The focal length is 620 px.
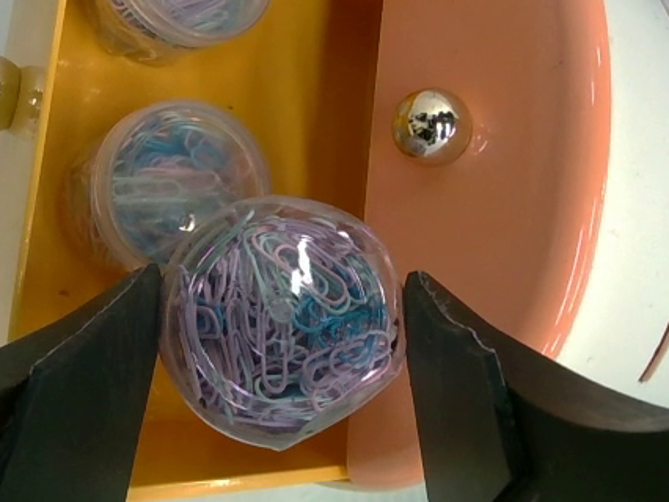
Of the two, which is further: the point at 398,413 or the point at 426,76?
the point at 426,76

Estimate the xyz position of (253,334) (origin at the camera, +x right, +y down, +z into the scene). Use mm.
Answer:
(-18, 19, 138)

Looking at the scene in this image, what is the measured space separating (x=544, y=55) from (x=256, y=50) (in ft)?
0.475

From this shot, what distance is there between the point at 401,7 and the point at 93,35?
114mm

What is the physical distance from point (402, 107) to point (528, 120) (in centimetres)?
3.5

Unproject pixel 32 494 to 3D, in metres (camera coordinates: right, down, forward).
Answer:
(-0.032, 0.026, 0.065)

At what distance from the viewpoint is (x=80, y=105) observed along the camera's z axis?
219mm

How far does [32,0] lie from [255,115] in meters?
0.107

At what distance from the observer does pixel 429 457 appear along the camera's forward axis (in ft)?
0.291

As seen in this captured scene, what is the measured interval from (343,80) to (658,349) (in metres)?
0.182

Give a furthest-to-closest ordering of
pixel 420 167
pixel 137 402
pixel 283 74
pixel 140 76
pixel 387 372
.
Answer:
pixel 283 74, pixel 140 76, pixel 420 167, pixel 387 372, pixel 137 402

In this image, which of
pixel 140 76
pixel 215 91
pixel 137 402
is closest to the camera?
pixel 137 402

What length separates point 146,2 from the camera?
0.644ft

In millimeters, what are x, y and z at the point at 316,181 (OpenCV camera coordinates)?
(-9, -33, 287)

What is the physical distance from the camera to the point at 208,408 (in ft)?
0.447

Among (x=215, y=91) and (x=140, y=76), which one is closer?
(x=140, y=76)

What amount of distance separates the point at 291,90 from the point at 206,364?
6.91 inches

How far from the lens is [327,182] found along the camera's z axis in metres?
0.291

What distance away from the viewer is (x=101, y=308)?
110mm

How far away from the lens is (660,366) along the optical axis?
0.196 metres

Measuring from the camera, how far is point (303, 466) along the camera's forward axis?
0.195 metres

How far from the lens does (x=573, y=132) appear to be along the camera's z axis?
0.508ft

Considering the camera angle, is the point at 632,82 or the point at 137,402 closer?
the point at 137,402
